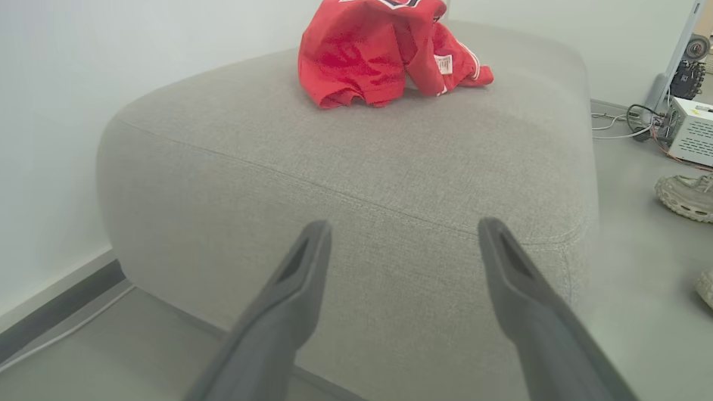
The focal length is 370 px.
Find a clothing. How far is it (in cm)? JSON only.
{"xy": [378, 40], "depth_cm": 36.8}
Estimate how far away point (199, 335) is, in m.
0.525
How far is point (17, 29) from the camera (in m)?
0.381
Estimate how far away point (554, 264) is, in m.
0.278
